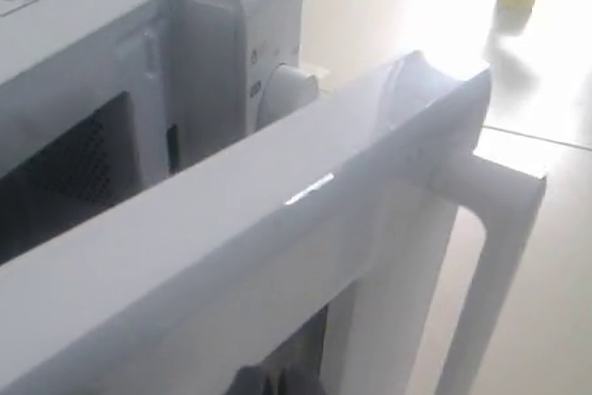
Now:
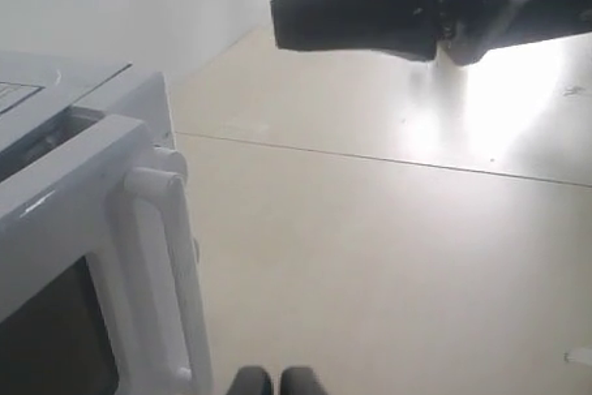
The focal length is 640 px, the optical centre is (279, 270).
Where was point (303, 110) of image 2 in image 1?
[362, 55]
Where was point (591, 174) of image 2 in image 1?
out of view
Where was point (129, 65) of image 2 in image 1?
out of view
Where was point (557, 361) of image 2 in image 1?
out of view
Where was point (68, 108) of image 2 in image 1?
out of view
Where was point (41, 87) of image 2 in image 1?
out of view
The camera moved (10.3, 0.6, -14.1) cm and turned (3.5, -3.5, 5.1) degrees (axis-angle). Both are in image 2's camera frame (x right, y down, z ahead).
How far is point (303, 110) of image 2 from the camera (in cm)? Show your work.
Match in image 1: (362, 55)
Lens distortion: small
With the camera's turn undone = (362, 55) rotated by (-3.5, 3.5, -5.1) degrees = (383, 88)
Shift in x = 383 - 303 = 80 px
Pixels from centre = 383 - 279 = 104 px
Depth = (focal length * move right - pixels from centre * move ahead) / shift = (640 * 10.3 - 104 * (-14.1)) / 80 = (6592 - (-1466.4)) / 80 = 8058.4 / 80 = 100.7 cm
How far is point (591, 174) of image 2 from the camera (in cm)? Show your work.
Match in image 1: out of view, so can't triangulate
Estimated depth ~ 80.5 cm
